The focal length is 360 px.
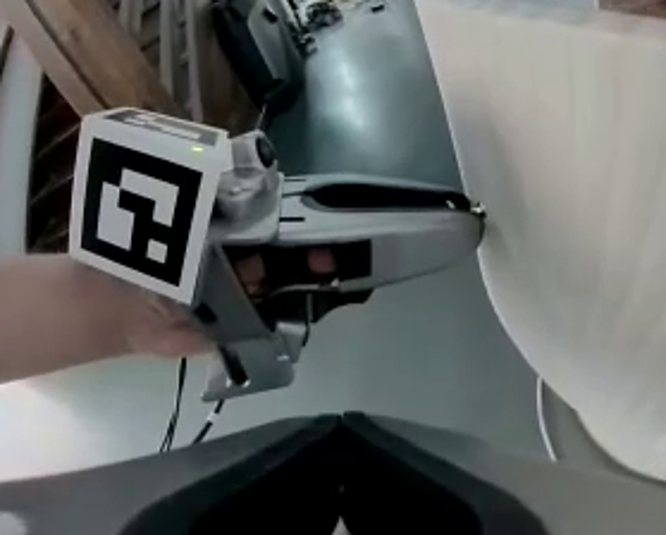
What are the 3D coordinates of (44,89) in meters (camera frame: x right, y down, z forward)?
(-1.897, -1.120, 1.816)

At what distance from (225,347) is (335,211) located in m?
0.10

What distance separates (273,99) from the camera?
2019mm

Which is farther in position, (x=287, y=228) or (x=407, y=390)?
(x=407, y=390)

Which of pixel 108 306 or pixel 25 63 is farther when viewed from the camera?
pixel 25 63

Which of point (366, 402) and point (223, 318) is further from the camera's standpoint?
point (366, 402)

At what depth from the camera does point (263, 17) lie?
188.3cm

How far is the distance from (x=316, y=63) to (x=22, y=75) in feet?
6.86

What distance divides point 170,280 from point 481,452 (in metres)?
0.14

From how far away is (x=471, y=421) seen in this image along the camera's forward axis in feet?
2.24

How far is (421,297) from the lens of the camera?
0.92 meters

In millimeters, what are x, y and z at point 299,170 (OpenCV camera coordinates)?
(-155, -442, 1603)

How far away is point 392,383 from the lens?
2.686 feet

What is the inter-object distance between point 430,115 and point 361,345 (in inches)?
41.28

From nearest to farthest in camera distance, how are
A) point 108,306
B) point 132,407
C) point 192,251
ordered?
point 192,251, point 108,306, point 132,407

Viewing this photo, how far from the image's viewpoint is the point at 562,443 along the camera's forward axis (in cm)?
57.9

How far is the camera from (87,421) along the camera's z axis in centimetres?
121.0

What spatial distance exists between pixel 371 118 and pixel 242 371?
1.64 metres

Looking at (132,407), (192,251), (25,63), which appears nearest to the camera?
(192,251)

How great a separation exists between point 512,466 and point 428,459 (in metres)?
0.02

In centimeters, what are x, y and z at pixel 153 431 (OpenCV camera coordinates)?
(-57.4, 53.4, 105.6)

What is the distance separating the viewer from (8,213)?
60.90 inches

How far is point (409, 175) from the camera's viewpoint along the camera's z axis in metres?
1.25
